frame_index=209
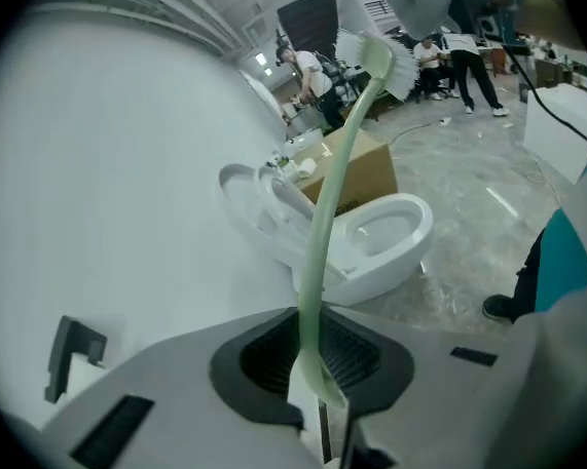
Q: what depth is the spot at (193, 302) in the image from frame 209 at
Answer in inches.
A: 16.6
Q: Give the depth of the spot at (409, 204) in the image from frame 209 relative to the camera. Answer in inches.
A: 23.7
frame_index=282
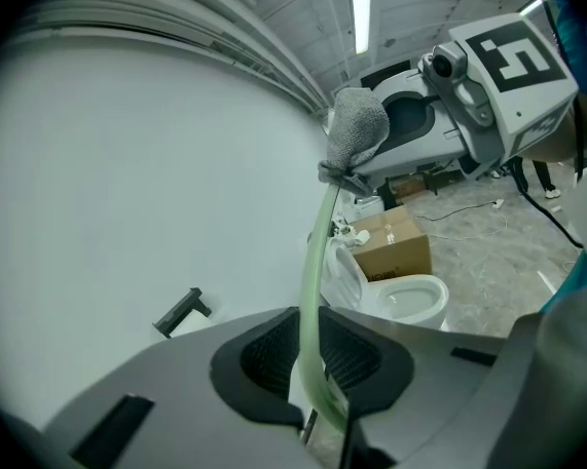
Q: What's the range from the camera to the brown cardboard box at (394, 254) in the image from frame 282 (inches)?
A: 33.5
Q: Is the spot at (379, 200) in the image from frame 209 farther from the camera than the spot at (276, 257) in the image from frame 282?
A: No
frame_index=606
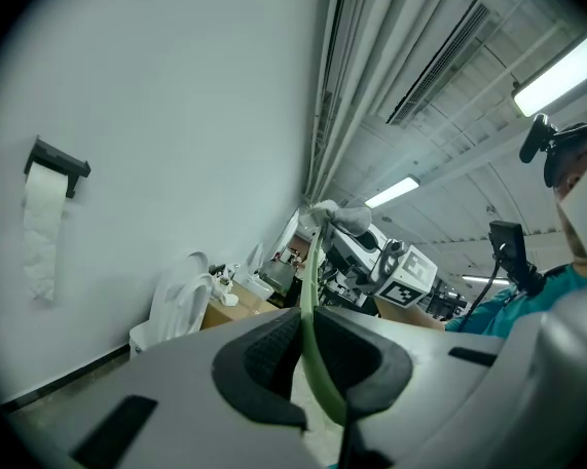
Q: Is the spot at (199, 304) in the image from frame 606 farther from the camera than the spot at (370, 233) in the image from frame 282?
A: No
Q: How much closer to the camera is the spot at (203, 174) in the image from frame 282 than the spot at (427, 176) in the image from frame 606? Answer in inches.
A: 34.6
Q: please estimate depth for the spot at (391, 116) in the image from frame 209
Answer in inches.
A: 74.0
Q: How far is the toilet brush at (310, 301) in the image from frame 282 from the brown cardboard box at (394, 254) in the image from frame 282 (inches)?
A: 38.1
